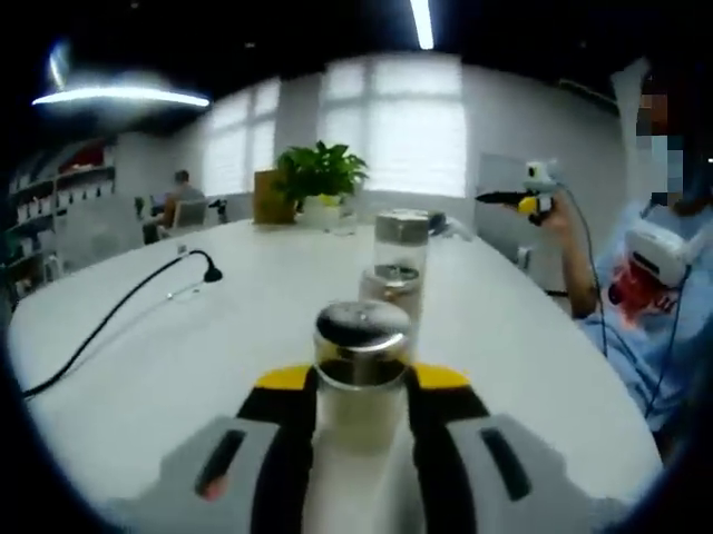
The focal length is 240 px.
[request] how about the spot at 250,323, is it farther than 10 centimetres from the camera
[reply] Yes
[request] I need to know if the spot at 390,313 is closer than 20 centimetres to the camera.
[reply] Yes
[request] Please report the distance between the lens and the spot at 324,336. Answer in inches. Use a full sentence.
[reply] Seen from the camera, the spot at 324,336 lies at a depth of 3.6 inches.
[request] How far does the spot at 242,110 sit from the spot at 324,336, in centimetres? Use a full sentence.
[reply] From the spot at 324,336 to the spot at 242,110 it is 401.2 centimetres.
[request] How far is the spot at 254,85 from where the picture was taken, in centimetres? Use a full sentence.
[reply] The spot at 254,85 is at a depth of 250.4 centimetres.
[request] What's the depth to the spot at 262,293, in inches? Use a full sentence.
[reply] Looking through the camera, the spot at 262,293 is about 12.7 inches away.
